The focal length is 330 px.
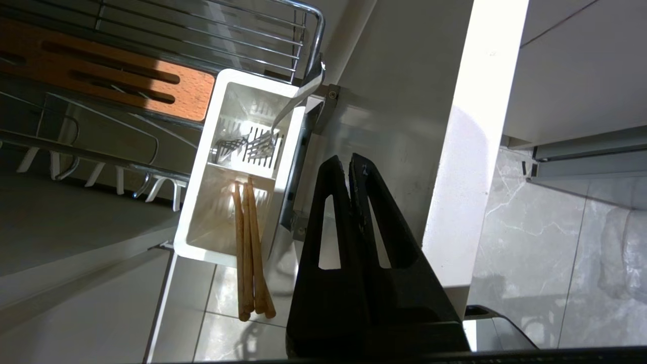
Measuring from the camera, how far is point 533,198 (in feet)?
3.16

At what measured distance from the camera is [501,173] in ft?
3.14

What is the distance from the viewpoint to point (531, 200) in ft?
3.16

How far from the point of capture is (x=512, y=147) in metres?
0.94

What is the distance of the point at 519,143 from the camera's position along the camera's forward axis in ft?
3.06
